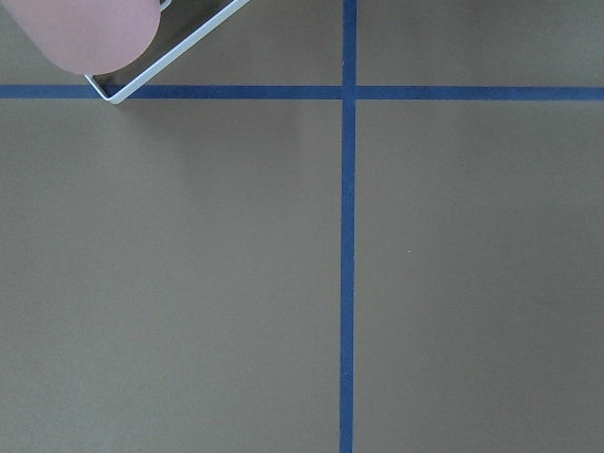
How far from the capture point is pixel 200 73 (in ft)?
1.156

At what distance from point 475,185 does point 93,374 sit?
1.020 ft

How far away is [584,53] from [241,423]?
0.367 meters

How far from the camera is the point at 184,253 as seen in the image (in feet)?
1.173

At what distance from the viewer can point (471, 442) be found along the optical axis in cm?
36.6

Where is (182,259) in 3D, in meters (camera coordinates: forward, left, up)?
(0.358, 0.087, -0.024)

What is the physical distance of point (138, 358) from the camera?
0.360m

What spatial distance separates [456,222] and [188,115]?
209mm

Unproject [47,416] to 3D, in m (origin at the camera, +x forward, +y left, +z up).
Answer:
(0.361, 0.188, -0.140)

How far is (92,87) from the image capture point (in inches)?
13.84

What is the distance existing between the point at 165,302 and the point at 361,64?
0.733ft

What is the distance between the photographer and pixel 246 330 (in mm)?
360

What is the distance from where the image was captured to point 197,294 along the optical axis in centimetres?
35.9

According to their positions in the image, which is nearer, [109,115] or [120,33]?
[120,33]

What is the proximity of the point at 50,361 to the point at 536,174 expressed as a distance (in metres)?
0.381

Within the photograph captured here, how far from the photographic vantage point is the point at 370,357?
1.190 ft

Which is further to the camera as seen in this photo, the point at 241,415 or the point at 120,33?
the point at 241,415

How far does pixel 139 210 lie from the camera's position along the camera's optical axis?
1.167 feet

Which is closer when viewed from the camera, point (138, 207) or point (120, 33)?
point (120, 33)

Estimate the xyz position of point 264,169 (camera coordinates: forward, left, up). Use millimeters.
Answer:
(356, 27, 41)

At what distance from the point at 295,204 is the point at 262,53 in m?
0.111
